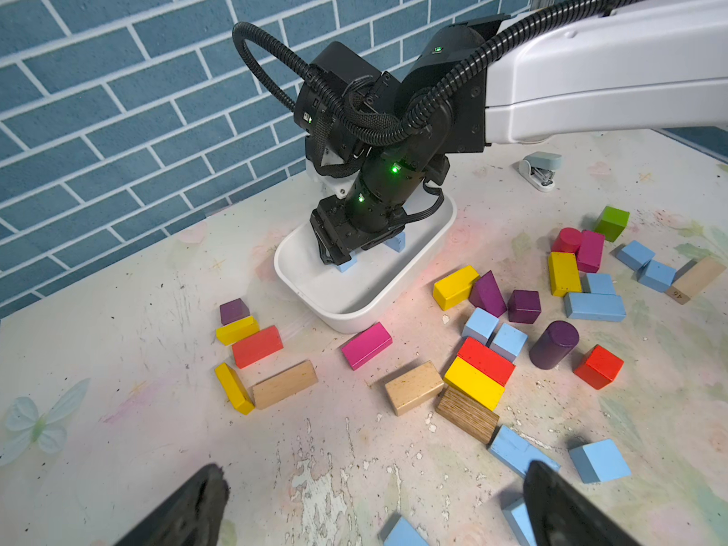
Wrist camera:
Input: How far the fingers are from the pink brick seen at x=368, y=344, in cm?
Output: 28.0 centimetres.
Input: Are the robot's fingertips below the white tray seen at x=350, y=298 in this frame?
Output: Yes.
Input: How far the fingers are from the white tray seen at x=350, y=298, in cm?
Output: 33.5 centimetres.
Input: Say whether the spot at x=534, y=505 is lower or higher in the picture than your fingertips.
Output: Lower.
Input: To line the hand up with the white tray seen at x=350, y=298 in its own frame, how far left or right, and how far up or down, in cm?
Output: Left 3.0 centimetres / down 11.3 centimetres.
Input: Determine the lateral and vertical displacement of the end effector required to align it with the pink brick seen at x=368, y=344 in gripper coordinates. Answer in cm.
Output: Left 0.4 centimetres / down 13.4 centimetres.
